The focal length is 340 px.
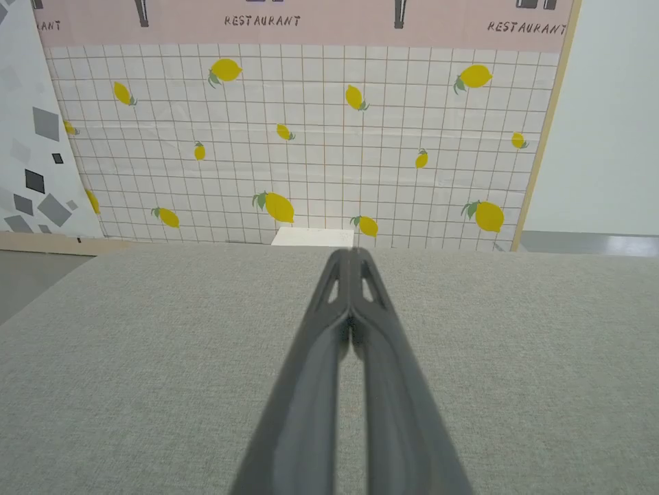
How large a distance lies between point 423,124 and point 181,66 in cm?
59.7

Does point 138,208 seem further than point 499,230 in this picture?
Yes

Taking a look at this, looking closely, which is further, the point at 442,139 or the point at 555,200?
the point at 555,200

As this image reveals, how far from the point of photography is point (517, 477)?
0.637 ft

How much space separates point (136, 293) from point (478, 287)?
0.367m

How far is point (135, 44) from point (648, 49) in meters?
1.308

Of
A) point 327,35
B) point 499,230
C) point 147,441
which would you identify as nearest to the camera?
point 147,441

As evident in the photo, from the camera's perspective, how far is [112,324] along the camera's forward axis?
32.2 centimetres

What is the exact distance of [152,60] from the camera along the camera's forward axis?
0.782 metres

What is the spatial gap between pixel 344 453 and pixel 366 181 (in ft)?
2.463

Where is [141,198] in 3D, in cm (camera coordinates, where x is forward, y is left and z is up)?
(97.5, 54.7, 14.4)

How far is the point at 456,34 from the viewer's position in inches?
27.82

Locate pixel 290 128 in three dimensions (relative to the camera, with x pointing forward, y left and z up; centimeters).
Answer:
(83.6, 9.9, 30.2)

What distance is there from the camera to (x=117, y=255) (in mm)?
461

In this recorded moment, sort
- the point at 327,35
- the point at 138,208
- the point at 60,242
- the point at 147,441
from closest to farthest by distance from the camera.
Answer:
the point at 147,441, the point at 327,35, the point at 138,208, the point at 60,242

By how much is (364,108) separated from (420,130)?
147mm

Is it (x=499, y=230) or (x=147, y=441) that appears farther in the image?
(x=499, y=230)

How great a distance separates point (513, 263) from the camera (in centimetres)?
41.0

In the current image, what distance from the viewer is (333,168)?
87.8 centimetres

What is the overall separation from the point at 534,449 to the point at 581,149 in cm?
105.9

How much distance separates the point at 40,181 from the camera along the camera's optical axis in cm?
97.6

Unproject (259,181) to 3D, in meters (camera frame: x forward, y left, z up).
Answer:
(0.917, 0.191, 0.181)

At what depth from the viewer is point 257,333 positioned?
30.1cm
